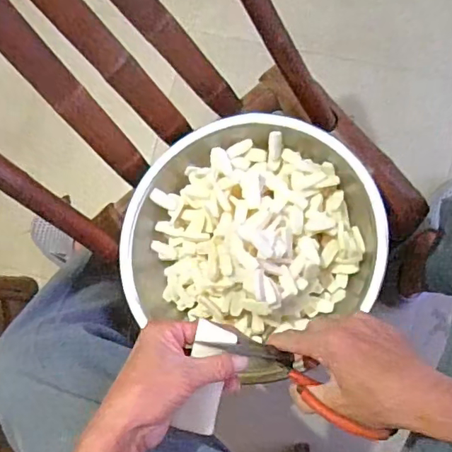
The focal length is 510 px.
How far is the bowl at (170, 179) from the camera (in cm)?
65.9
